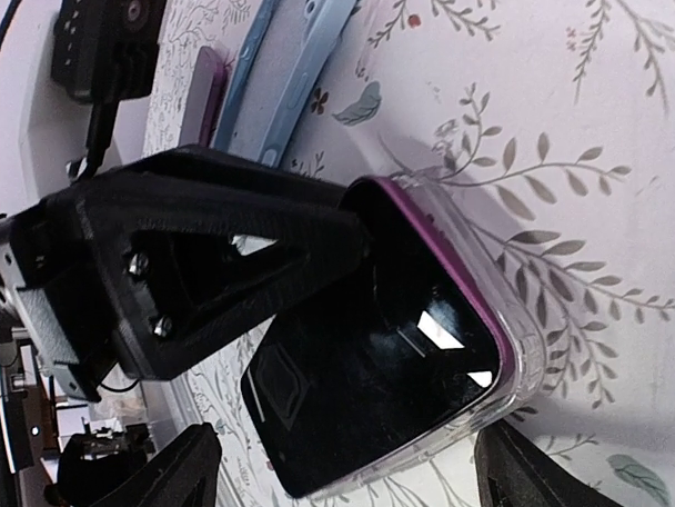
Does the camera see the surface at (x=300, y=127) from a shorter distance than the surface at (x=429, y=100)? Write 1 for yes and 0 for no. 0
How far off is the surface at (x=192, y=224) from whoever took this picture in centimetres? 9.2 centimeters
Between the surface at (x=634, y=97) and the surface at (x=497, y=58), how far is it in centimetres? 3.9 centimeters
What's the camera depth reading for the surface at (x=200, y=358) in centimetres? 10.7 centimeters
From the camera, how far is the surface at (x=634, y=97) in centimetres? 6.0 centimeters
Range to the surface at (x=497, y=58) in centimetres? 8.7 centimeters
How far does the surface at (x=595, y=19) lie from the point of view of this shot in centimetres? 6.3 centimeters
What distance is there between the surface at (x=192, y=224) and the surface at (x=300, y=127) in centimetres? 9.3 centimeters
